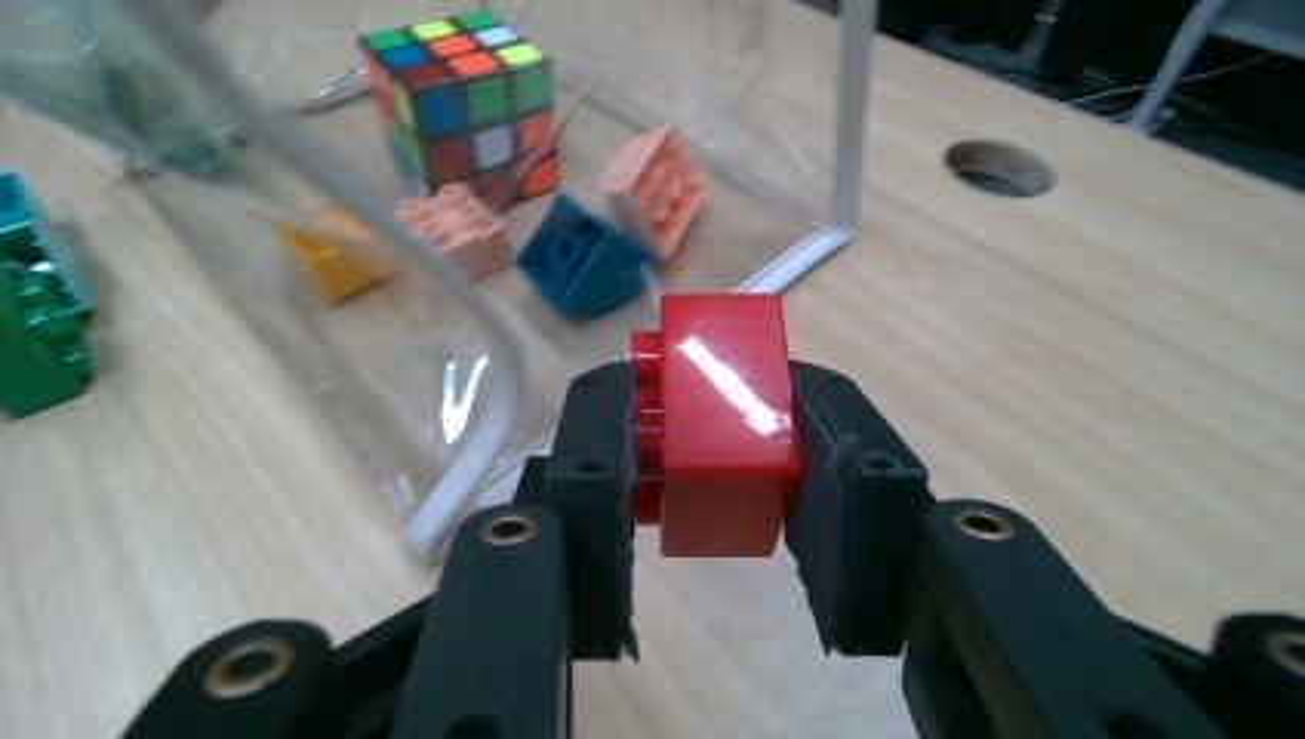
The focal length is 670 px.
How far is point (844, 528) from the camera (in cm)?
7.4
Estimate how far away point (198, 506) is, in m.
0.187
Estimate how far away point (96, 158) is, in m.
0.300
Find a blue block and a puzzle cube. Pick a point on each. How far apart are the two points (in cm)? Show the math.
Blue block: at (583, 263), depth ≈ 22.8 cm
Puzzle cube: at (460, 75), depth ≈ 23.5 cm
Offset in the image plane ≈ 8.1 cm
Depth offset = 23.5 − 22.8 = 0.7 cm
Distance = √(offset in the image plane² + depth offset²) = √(8.1² + 0.7²) = 8.1 cm
